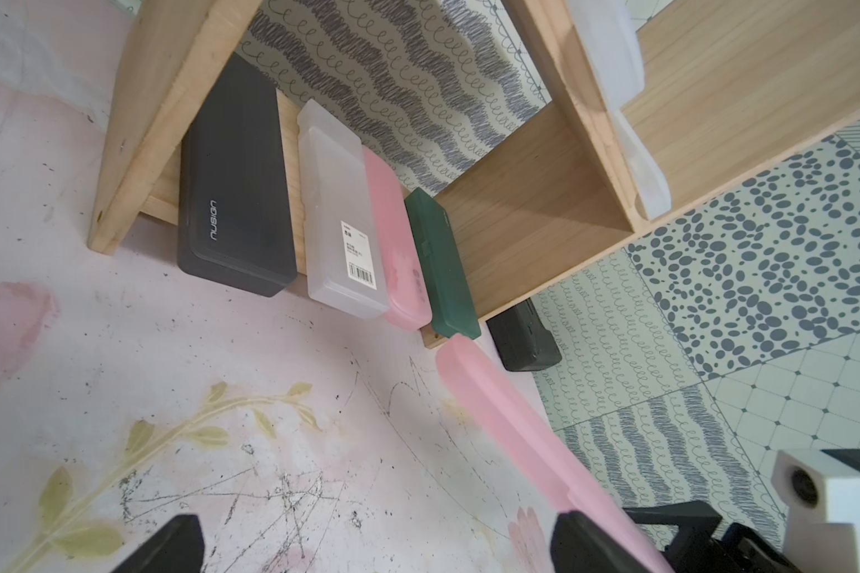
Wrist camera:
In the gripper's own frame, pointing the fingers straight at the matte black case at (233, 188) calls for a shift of 9.3 cm left and 5.1 cm up.
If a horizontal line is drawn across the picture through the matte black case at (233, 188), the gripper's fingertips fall below it.
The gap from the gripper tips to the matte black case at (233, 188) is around 21.6 cm.
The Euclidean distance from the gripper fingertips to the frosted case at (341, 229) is 25.4 cm.
